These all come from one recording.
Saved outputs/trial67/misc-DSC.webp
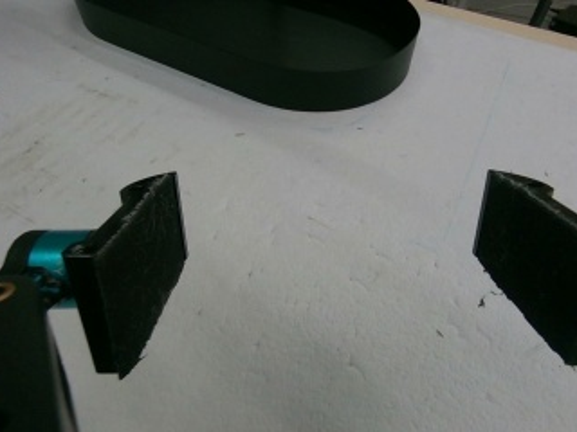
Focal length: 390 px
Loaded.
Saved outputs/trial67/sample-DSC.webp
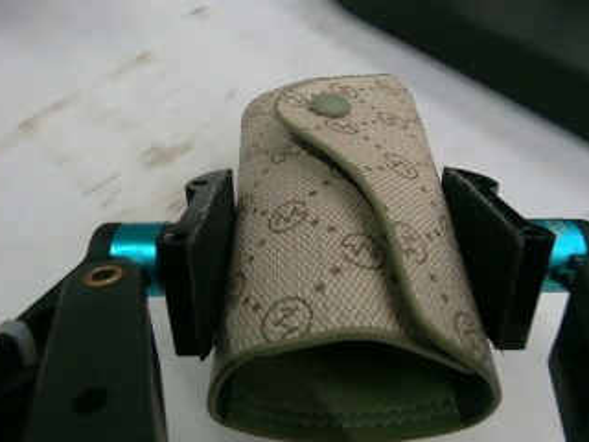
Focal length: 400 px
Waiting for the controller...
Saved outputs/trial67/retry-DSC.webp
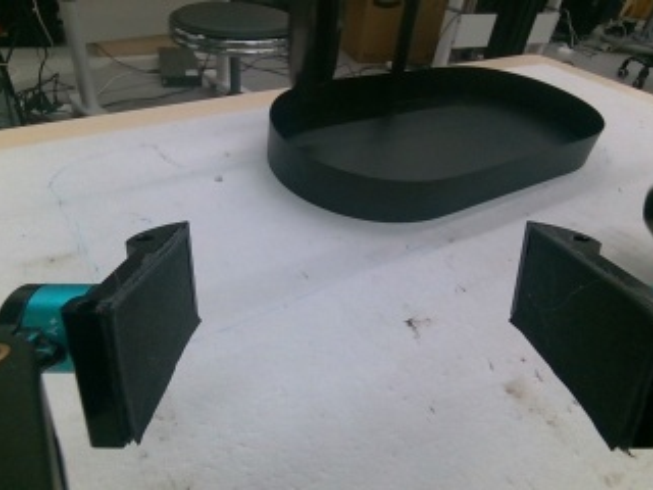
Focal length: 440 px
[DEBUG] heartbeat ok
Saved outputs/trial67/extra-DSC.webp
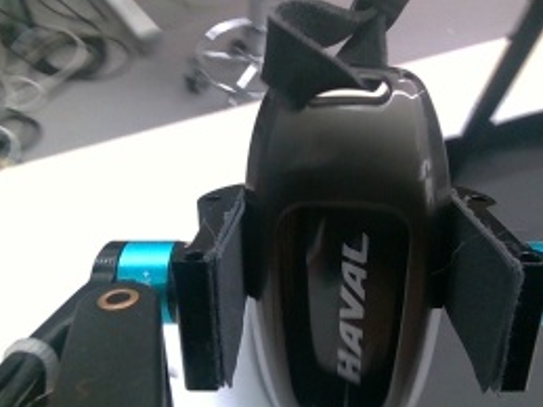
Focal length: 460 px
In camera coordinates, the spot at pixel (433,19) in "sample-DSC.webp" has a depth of 195 mm.
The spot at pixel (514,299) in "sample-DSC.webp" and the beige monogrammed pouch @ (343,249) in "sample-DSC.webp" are 35 mm apart.
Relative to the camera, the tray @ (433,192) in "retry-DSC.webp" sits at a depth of 268 mm.
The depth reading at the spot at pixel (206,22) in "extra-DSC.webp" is 1494 mm.
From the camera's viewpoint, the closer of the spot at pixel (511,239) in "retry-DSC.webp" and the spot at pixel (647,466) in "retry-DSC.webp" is the spot at pixel (647,466) in "retry-DSC.webp".
